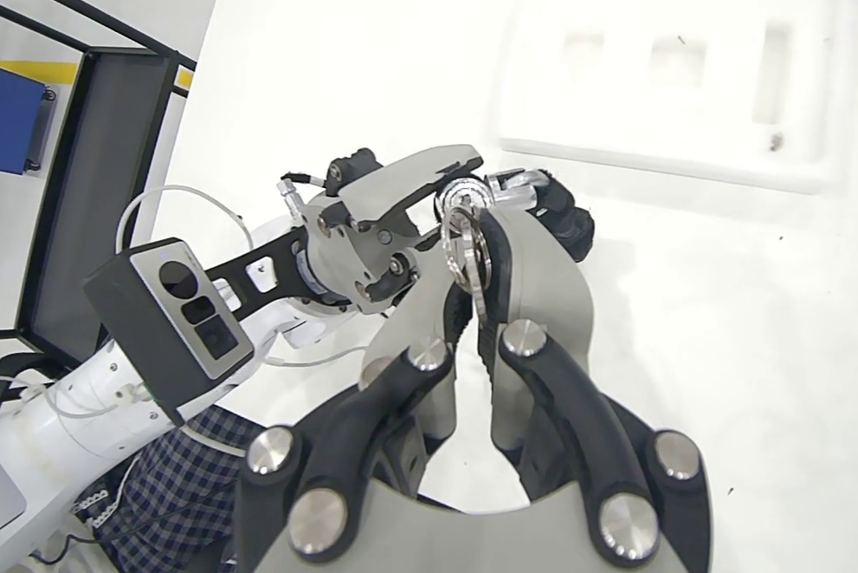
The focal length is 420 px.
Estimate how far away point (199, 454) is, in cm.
57.3
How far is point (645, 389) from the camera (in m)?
0.394
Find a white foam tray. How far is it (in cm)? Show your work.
Pixel: (676, 162)
Opposite edges: (513, 49), (850, 83)
Span in pixels = √((850 − 513)² + (83 − 49)²) = 339 px
True span ≈ 31.6 cm
Distance from the camera = focal length × true span ÷ span in pixels = 420 × 31.6 ÷ 339 = 39.2 cm
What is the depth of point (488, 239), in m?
0.115
